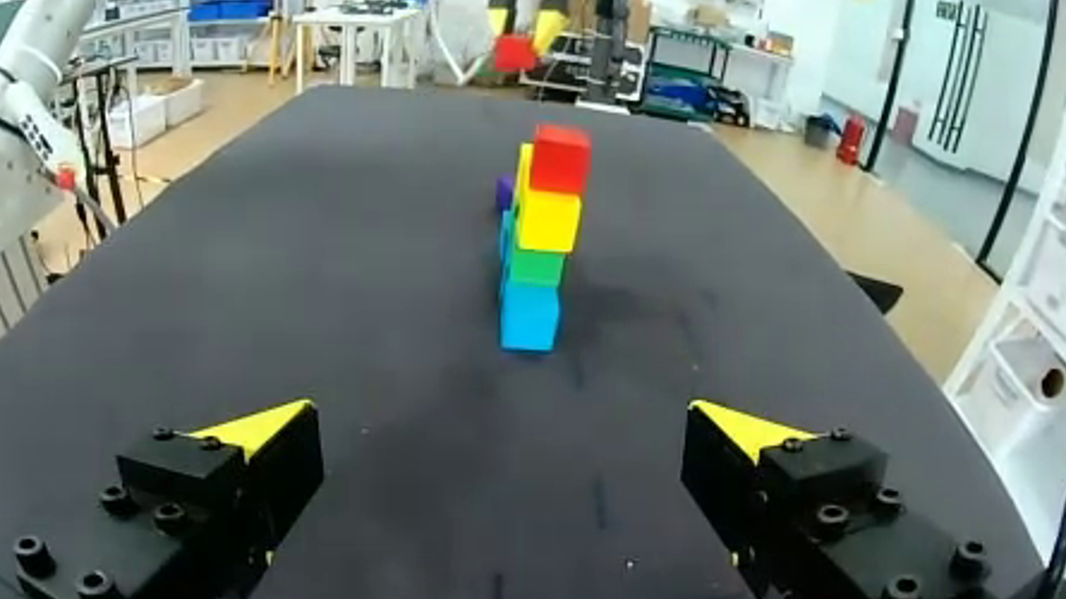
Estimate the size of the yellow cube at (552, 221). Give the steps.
Actual size ≈ 3.3 cm
Edge pixels: (518, 217), (577, 225)
Size in the image = √((577 - 518)² + (225 - 217)²) = 60 px
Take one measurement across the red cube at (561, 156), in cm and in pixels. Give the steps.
Actual size ≈ 3.5 cm
Edge pixels: (557, 189), (565, 128)
Size in the image = √((565 - 557)² + (189 - 128)²) = 62 px
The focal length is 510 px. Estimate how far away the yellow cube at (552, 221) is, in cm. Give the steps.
Depth = focal length × actual size / size in the image = 510 × 3.3 / 60 = 28.1 cm
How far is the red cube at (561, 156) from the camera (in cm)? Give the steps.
Depth = focal length × actual size / size in the image = 510 × 3.5 / 62 = 28.8 cm
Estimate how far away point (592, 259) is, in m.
0.397
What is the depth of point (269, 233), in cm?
36.8
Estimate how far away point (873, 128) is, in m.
3.821
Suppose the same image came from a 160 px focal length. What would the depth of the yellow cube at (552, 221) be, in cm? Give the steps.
Depth = focal length × actual size / size in the image = 160 × 3.3 / 60 = 8.8 cm
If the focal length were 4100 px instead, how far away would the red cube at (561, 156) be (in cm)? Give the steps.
Depth = focal length × actual size / size in the image = 4100 × 3.5 / 62 = 231.5 cm
